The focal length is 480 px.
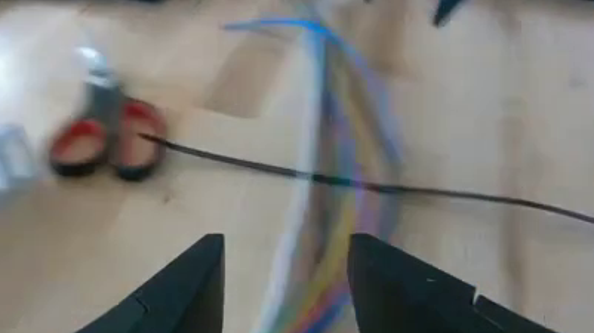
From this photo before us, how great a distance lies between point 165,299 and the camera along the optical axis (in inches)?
2.72

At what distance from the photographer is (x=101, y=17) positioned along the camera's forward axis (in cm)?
42.5

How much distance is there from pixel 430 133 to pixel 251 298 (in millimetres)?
183

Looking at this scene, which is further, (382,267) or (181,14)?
(181,14)

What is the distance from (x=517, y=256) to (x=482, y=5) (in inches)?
12.68

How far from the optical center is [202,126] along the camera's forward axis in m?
0.327

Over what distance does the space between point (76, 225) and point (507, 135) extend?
29.3 centimetres

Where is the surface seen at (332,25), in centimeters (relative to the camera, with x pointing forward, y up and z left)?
(45.1, 13.0, -3.1)

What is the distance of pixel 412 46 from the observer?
1.431ft

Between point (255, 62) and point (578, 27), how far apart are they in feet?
1.062

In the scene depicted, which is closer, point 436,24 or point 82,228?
point 82,228

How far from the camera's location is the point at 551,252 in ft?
0.927

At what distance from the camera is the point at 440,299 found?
0.075 meters

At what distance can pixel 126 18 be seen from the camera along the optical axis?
1.399 ft

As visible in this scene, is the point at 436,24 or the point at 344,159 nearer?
the point at 436,24

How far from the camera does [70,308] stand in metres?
0.219

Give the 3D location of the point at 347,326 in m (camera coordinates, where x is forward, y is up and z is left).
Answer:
(0.233, -0.077, -0.024)
